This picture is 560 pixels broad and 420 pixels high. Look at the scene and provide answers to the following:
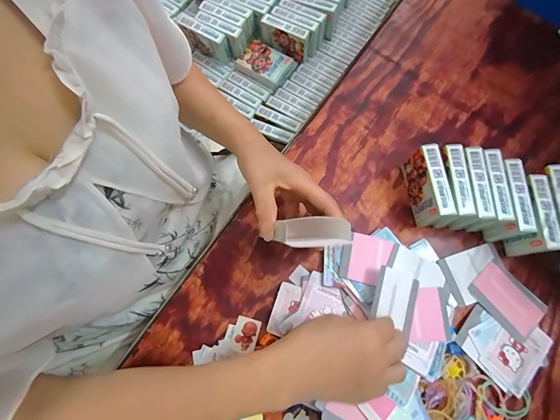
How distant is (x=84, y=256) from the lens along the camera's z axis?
0.704 ft

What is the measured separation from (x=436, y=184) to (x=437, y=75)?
0.226m

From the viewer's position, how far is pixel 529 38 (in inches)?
19.73

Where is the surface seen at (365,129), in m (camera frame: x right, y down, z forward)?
(0.129, -0.121, 0.457)

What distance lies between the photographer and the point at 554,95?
0.484 metres

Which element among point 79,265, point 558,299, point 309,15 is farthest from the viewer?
point 309,15

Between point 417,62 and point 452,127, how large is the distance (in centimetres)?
12.2

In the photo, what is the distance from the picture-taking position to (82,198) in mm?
210

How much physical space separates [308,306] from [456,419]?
0.197 meters

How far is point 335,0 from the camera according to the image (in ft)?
1.829

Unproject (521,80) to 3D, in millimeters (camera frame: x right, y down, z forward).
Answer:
(390, -210, 487)

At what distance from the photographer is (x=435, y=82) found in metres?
0.482

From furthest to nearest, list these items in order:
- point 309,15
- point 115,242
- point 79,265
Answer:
1. point 309,15
2. point 115,242
3. point 79,265

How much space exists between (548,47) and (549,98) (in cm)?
10.0

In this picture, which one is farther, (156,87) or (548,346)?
(548,346)

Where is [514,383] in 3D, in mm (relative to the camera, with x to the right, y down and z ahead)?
(281, 208, 364)

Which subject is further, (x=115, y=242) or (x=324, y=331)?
(x=324, y=331)

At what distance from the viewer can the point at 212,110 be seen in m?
0.358

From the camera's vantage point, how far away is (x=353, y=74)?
0.478 metres

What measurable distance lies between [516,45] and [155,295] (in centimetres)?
67.9

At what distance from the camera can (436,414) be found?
1.124 feet

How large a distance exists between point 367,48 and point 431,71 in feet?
0.360

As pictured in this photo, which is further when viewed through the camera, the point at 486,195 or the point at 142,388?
the point at 486,195
